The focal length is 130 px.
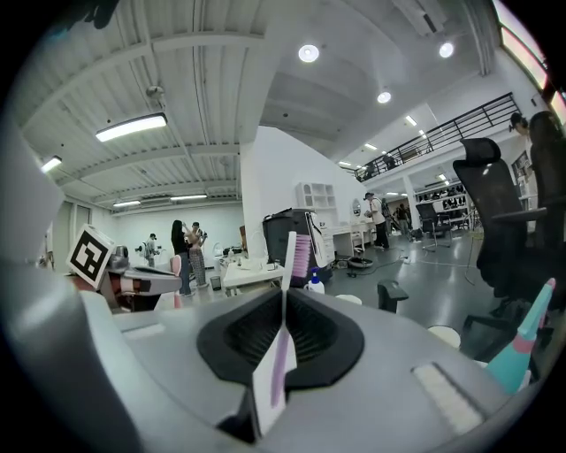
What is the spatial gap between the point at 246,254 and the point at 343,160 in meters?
7.432

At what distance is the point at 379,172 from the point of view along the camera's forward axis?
5275mm

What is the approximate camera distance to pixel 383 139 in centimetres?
503.3

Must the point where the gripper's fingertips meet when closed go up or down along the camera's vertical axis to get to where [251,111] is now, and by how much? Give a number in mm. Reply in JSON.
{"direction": "up", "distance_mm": 1484}

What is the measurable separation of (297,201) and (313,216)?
53.57 inches

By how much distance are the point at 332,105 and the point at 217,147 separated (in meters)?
5.306

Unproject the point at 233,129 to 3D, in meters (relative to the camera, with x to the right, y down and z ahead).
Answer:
(-0.873, -1.576, 1.886)

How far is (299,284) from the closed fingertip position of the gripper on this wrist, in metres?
1.501

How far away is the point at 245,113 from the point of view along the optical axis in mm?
1418

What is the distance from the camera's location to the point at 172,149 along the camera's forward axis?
1.785m

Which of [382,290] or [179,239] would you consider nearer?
[382,290]

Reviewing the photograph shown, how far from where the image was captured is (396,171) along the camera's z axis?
423.7cm

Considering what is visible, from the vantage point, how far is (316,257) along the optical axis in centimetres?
164.4

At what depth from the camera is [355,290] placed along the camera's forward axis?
134.7 centimetres

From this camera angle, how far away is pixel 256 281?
955 millimetres

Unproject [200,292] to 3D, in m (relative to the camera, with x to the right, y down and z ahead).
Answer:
(-1.883, 1.517, 2.450)

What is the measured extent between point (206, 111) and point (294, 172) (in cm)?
223.4

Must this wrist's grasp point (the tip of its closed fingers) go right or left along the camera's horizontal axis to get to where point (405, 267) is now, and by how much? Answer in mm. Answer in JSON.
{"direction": "right", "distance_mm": 1803}

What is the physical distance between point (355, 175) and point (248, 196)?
661.6 centimetres

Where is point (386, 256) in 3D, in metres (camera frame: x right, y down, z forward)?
(2.091, 0.683, 2.368)

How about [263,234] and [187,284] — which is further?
[187,284]

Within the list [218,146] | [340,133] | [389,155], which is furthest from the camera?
[340,133]

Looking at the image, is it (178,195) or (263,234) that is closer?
(263,234)

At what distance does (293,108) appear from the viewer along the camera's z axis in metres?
4.426

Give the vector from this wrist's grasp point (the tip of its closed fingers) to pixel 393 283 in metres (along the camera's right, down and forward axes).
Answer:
(0.215, 0.064, 0.098)

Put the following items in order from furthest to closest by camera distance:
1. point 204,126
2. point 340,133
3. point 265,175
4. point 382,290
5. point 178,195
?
point 340,133 > point 178,195 > point 265,175 > point 204,126 > point 382,290

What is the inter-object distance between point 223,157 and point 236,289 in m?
2.764
